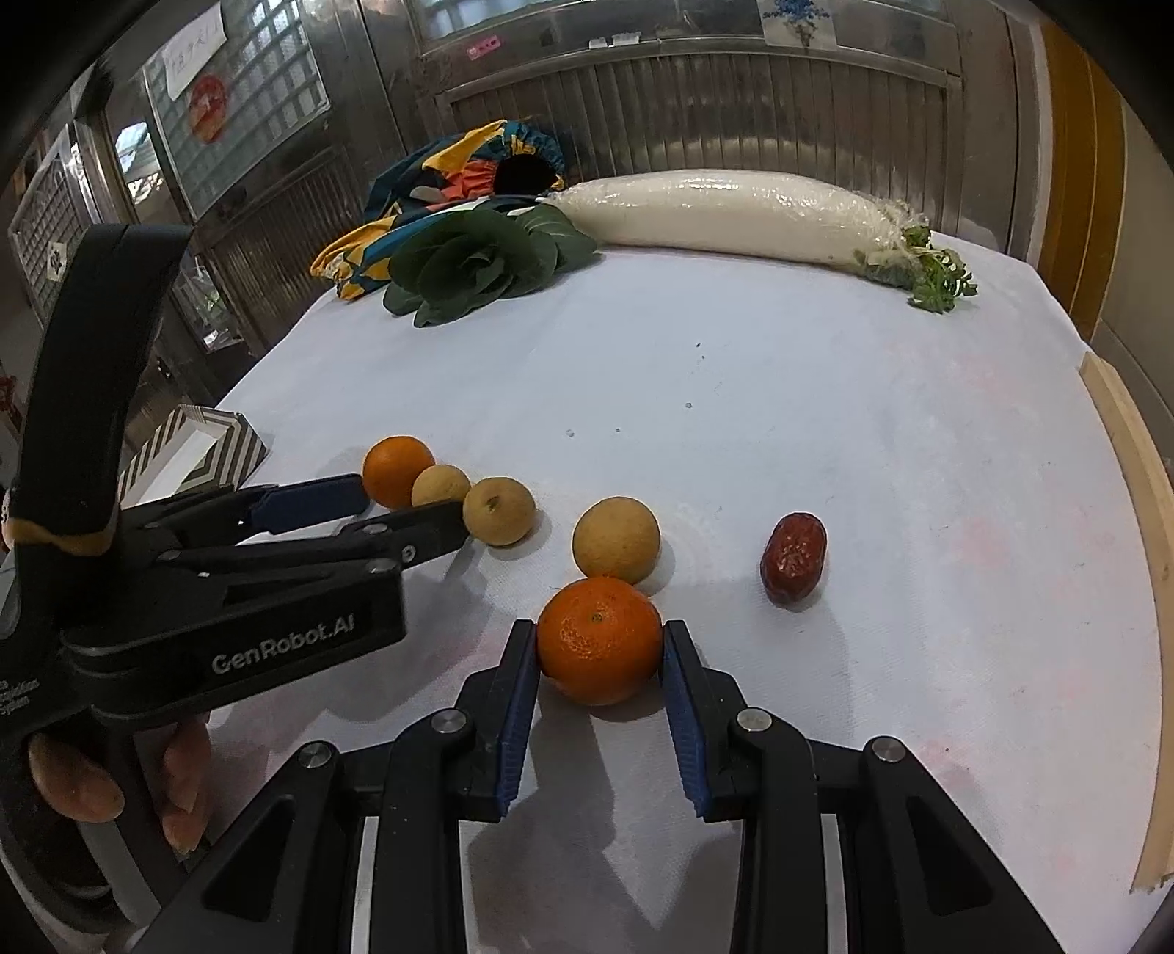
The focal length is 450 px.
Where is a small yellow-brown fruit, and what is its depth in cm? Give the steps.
Pixel: (617, 534)
Edges: (574, 532), (659, 545)
Apparent span = sqrt((659 - 574)^2 + (545 - 532)^2) = 86 px
Physical span: about 2.6 cm
Distance = focal length * physical span / apparent span = 450 * 2.6 / 86 = 13.6 cm
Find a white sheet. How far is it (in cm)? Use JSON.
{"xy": [784, 405], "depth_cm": 18.1}
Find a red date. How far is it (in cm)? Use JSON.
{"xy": [792, 558], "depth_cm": 12.2}
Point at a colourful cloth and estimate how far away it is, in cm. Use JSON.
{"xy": [454, 170], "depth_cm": 39.9}
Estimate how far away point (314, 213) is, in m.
0.571
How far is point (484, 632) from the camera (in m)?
0.143
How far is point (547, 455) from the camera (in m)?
0.188
